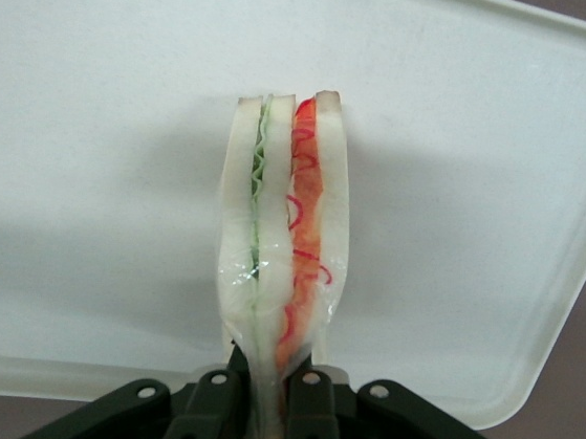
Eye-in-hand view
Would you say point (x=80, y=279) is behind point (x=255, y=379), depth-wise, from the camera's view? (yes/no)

Yes.

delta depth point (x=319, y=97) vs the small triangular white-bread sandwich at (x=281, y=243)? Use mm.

34

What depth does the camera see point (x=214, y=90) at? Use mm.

205

